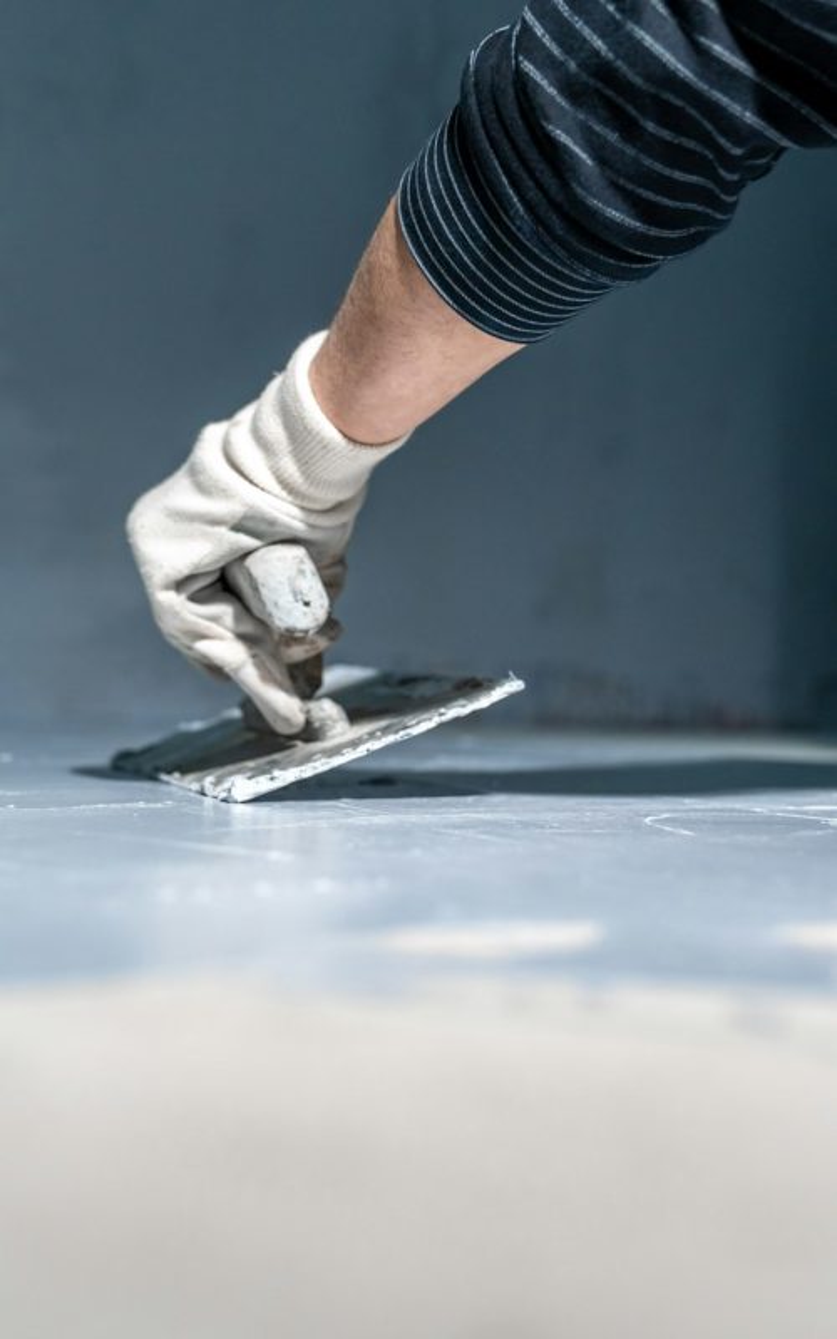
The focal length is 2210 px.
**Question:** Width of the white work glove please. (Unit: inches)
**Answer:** about 3.9 inches

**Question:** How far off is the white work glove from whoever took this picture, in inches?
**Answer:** about 41.6 inches

